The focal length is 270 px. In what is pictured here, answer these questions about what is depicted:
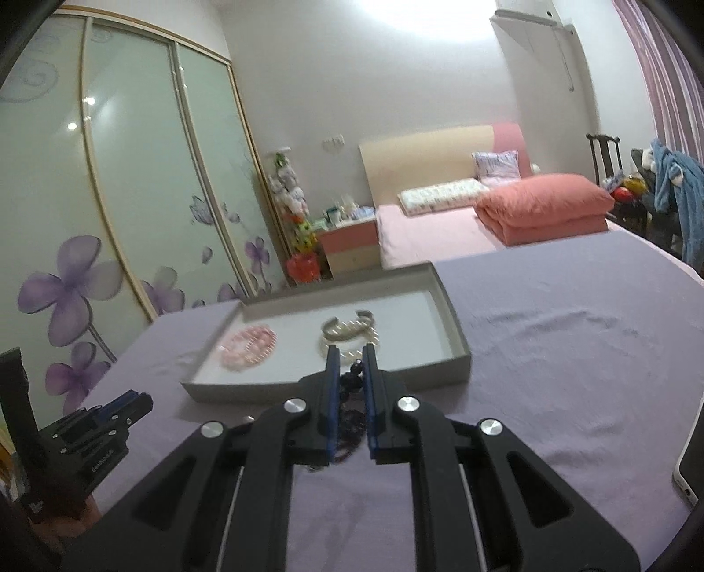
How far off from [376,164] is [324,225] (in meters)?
0.640

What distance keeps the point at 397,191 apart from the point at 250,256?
1.234m

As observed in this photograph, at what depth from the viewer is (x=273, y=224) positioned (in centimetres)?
222.9

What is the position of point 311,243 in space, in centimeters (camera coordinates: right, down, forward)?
(-32.4, -34.8, 214.9)

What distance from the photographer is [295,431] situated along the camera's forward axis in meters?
0.066

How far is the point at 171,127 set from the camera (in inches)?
41.45

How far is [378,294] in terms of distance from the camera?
1.286ft

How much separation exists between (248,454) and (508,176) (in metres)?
2.300

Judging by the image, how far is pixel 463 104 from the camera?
171.7cm

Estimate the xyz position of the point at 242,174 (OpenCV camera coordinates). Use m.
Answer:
(-0.820, -0.846, 1.800)

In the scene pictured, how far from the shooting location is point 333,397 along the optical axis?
0.261 feet

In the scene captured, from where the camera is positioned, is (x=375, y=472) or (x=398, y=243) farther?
(x=398, y=243)

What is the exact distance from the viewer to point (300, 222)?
2133mm

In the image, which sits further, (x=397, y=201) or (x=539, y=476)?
(x=397, y=201)

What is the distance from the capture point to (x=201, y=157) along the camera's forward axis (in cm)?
127.7

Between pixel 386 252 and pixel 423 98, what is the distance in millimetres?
1464

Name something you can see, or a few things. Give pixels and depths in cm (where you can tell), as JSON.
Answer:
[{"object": "tray", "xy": [286, 367], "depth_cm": 30.3}, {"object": "phone", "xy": [691, 453]}, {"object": "dark bead bracelet", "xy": [352, 382]}]

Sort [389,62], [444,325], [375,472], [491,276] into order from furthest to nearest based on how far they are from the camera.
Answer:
[389,62], [491,276], [444,325], [375,472]
